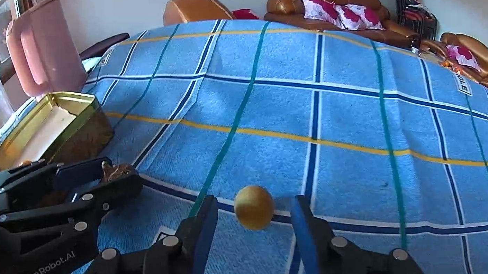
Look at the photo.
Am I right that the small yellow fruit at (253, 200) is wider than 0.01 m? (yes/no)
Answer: Yes.
